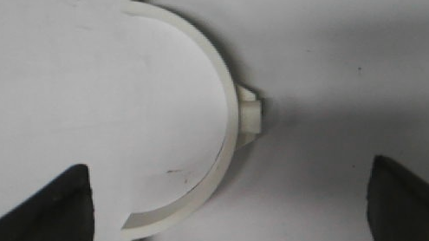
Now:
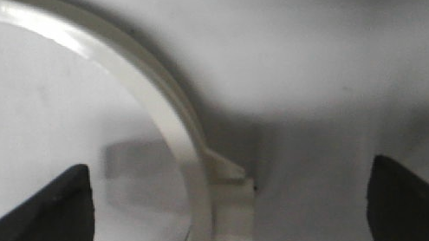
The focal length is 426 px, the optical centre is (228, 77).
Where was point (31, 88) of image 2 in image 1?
[141, 57]
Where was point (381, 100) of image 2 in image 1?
[331, 62]
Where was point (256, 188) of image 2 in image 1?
[263, 114]
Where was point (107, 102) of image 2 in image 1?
[181, 64]
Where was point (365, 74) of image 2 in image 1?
[321, 48]
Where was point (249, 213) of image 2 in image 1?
[259, 117]
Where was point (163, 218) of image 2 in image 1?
[210, 133]
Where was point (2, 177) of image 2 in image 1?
[121, 108]
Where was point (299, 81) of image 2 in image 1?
[285, 51]
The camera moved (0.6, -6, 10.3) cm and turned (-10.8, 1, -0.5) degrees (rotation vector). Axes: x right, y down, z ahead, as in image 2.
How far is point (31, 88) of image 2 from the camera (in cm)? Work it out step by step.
Match in image 1: (141, 57)
Lens distortion: small
Corrected for the turn = (141, 57) rotated by (10.8, -1, 0.5) degrees = (131, -26)
Shift in y = -26 - 88 = -114 px
Pixels from centre = -26 - 77 = -103 px
Depth = (focal length * move down - pixels from centre * move ahead) / shift = (426 * (-6) - (-103) * 10.3) / (-114) = (-2556 - (-1060.9)) / (-114) = -1495.1 / (-114) = 13.1 cm
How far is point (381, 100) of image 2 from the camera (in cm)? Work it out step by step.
Match in image 1: (331, 62)
Lens distortion: small
Corrected for the turn = (331, 62) rotated by (10.8, -1, 0.5) degrees = (326, -19)
Shift in y = -19 - 100 = -119 px
Pixels from centre = -19 - 77 = -96 px
Depth = (focal length * move down - pixels from centre * move ahead) / shift = (426 * (-6) - (-96) * 10.3) / (-119) = (-2556 - (-988.8)) / (-119) = -1567.2 / (-119) = 13.2 cm
